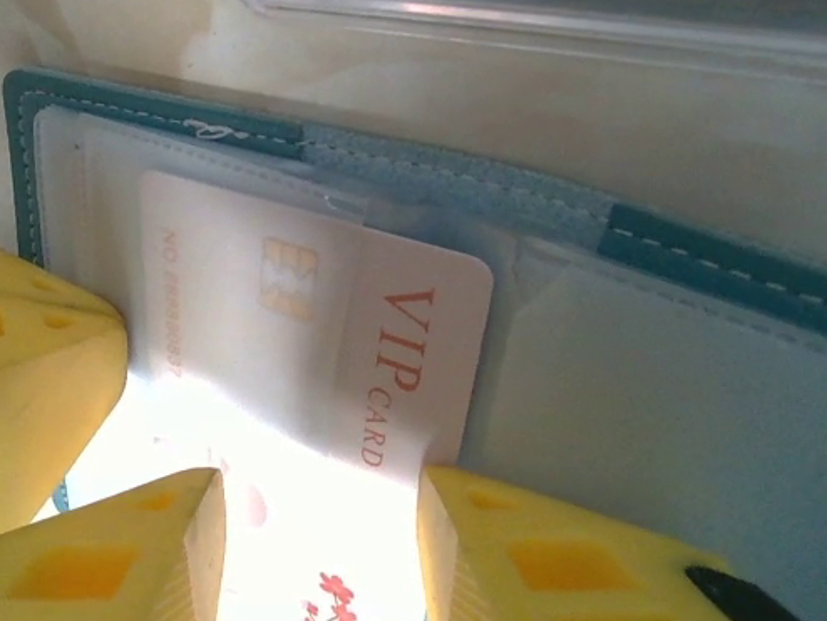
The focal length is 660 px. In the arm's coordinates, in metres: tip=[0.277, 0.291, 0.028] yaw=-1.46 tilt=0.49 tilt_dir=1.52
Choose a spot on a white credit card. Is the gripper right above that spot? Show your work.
White credit card: pixel (285, 327)
Going straight down, the gripper lands at: (347, 464)
Error right in the picture ≈ -0.011 m
Error up in the picture ≈ 0.021 m
Picture right, in the arm's axes = (cos(yaw), sin(yaw)) = (cos(-1.46), sin(-1.46)) = (0.111, -0.994)
Picture up, in the arm's axes = (-sin(yaw), cos(yaw)) = (0.994, 0.111)
Move = error right × picture right + error up × picture up = -0.011 × (0.111, -0.994) + 0.021 × (0.994, 0.111) = (0.020, 0.013) m
Goal = tip + move = (0.277, 0.291) + (0.020, 0.013) = (0.297, 0.304) m
Length of the move = √(0.020² + 0.013²) = 0.024 m
Lined up (within 0.02 m)? 0.024 ≥ 0.02, so no
